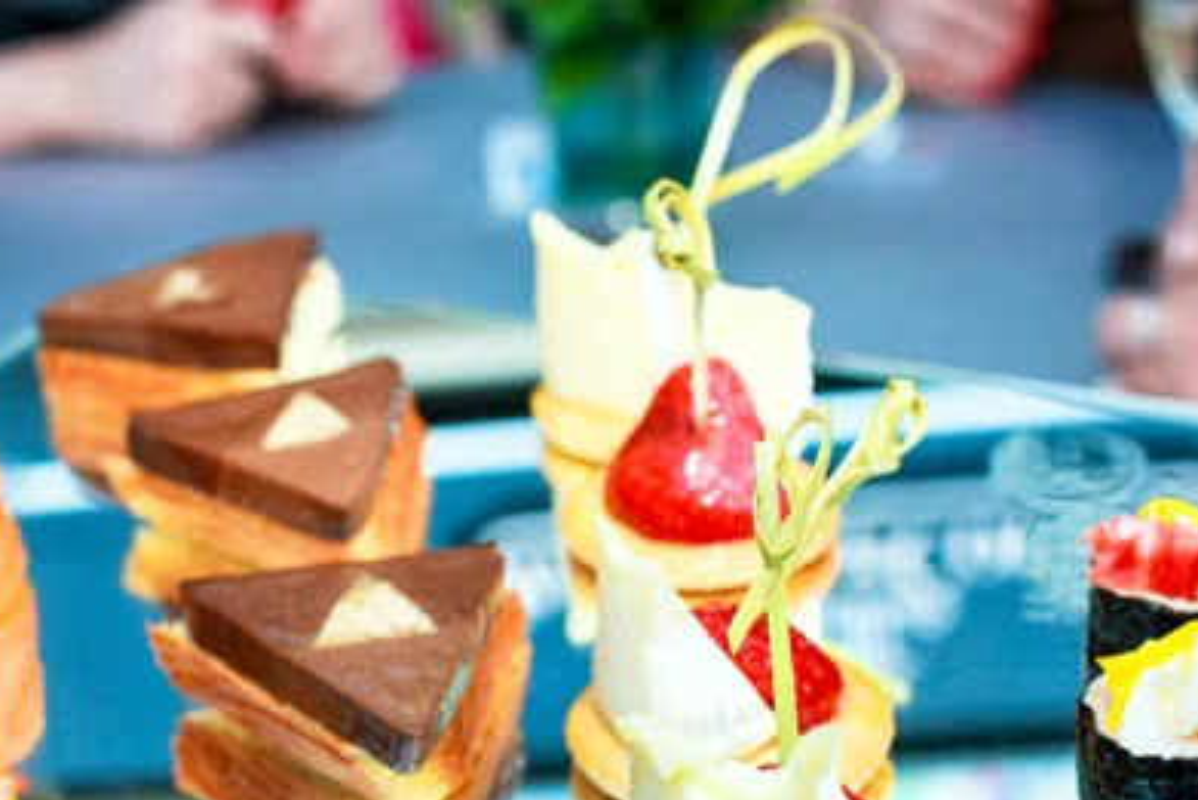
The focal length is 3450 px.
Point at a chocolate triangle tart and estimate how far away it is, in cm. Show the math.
Location: (360, 642)
Opposite edges: (188, 629), (482, 648)
Span in the image = √((482 - 188)² + (648 - 629)²) = 295 px
True span ≈ 4.4 cm
Depth = focal length · true span / span in the image = 3450 · 4.4 / 295 = 51.5 cm
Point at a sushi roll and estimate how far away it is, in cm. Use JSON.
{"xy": [1187, 755], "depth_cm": 46.4}
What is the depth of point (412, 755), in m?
0.49
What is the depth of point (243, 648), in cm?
52.0
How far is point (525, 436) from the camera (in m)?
0.61
